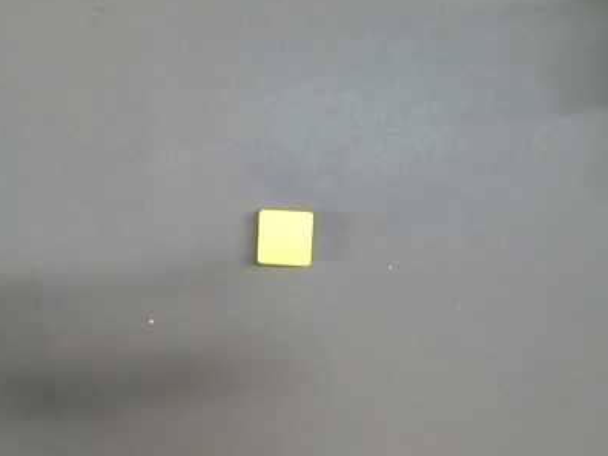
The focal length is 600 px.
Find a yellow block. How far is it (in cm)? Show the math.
Location: (283, 231)
Edge pixels: (258, 237), (312, 237)
Size in the image = 312 - 258 = 54 px
Real size ≈ 4.9 cm
Depth = focal length · real size / size in the image = 600 · 4.9 / 54 = 54.4 cm
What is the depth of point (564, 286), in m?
0.59
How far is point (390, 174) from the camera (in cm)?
57.8
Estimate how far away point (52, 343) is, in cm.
60.6
